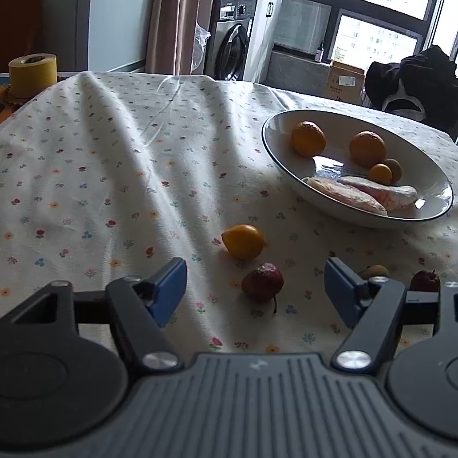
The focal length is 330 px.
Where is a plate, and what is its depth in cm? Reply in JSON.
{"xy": [422, 172], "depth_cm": 34.8}
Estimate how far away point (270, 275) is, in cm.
19.6
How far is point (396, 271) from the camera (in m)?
0.247
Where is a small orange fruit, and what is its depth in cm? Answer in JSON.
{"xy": [306, 136], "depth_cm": 34.6}
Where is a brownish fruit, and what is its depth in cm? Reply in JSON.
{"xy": [262, 282], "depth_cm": 19.4}
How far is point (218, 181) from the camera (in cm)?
30.5
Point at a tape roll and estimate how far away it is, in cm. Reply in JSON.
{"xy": [33, 74], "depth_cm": 38.3}
